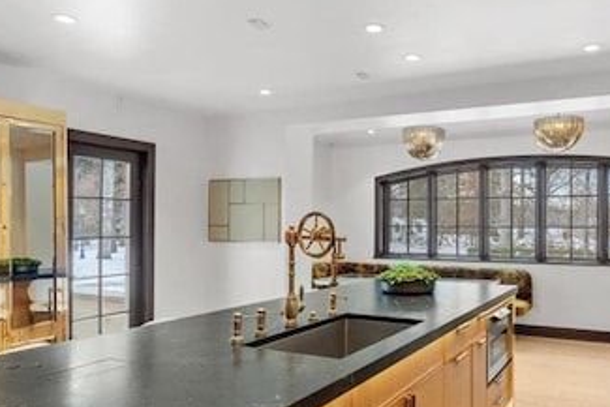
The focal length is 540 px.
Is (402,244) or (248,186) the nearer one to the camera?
(248,186)

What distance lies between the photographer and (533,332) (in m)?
6.08

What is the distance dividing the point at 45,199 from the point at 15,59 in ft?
3.34

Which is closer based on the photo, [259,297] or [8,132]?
[8,132]

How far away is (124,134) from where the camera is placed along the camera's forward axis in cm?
525

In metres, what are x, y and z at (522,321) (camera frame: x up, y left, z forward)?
(-1.45, -2.67, 6.18)

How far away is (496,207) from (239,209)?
3216 millimetres

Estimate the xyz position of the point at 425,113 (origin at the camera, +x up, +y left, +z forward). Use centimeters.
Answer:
(77, -105, 456)

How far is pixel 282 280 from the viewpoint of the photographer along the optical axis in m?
5.49

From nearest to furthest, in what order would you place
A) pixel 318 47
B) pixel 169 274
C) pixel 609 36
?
pixel 609 36, pixel 318 47, pixel 169 274

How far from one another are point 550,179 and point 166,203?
440 cm

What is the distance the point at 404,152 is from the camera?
7.16 m

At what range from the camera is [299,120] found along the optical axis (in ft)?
17.5

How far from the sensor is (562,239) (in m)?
6.13

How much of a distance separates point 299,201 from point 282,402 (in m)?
4.28

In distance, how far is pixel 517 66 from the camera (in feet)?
12.3

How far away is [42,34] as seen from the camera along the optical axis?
3667 mm

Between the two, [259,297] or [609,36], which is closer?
[609,36]

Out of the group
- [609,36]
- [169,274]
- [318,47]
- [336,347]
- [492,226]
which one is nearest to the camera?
[336,347]

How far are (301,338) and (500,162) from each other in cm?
509

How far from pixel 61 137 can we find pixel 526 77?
3.42 m

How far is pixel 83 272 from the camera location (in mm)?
4947

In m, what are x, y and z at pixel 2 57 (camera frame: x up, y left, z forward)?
(0.99, 2.02, 4.18)
